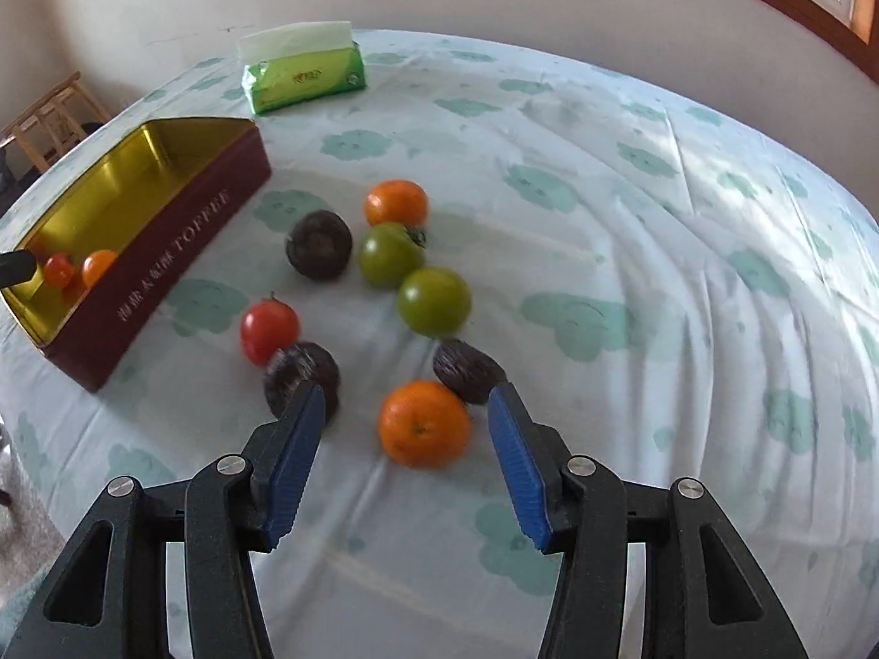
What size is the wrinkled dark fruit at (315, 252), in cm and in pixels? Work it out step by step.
Real size ≈ 3.9 cm
Endpoints: (300, 272), (341, 218)
Apparent size = √((341 - 300)² + (272 - 218)²) = 68 px
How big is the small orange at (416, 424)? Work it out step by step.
Real size ≈ 3.8 cm
Endpoints: (378, 424), (471, 424)
Apparent size = 471 - 378 = 93 px
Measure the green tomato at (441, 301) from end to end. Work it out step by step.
Real size ≈ 3.6 cm
Endpoints: (397, 301), (471, 301)
Apparent size = 471 - 397 = 74 px
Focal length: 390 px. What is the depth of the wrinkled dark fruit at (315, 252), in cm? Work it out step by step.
Depth = focal length × real size / apparent size = 390 × 3.9 / 68 = 22.4 cm
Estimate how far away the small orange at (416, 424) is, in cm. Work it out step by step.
Depth = focal length × real size / apparent size = 390 × 3.8 / 93 = 15.9 cm
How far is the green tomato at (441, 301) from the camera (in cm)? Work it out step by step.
Depth = focal length × real size / apparent size = 390 × 3.6 / 74 = 19.0 cm
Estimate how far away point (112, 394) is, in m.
0.19
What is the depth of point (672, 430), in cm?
15.6
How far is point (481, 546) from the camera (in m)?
0.14
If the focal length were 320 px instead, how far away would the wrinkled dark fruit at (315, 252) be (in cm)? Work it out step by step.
Depth = focal length × real size / apparent size = 320 × 3.9 / 68 = 18.4 cm
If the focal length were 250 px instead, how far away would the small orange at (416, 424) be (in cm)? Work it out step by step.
Depth = focal length × real size / apparent size = 250 × 3.8 / 93 = 10.2 cm
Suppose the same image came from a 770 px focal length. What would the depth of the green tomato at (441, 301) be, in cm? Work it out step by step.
Depth = focal length × real size / apparent size = 770 × 3.6 / 74 = 37.5 cm
